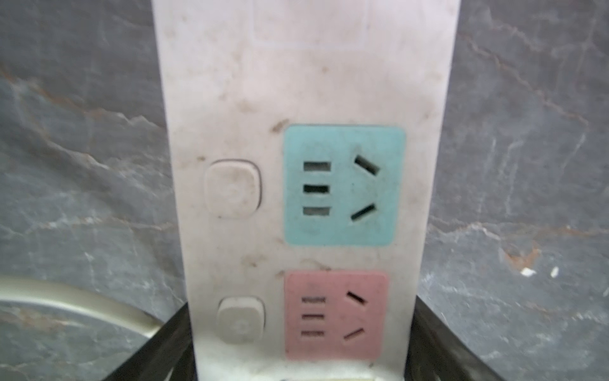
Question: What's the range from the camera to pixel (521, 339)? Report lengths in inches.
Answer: Roughly 4.5in

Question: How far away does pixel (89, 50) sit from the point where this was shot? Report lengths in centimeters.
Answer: Roughly 7.8cm

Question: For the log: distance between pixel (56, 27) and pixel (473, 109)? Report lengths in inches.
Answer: Roughly 6.3in

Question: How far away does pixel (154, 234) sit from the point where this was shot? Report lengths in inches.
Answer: Roughly 3.7in

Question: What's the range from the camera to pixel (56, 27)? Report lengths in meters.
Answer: Roughly 0.076m

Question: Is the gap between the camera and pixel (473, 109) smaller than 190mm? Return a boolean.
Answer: True

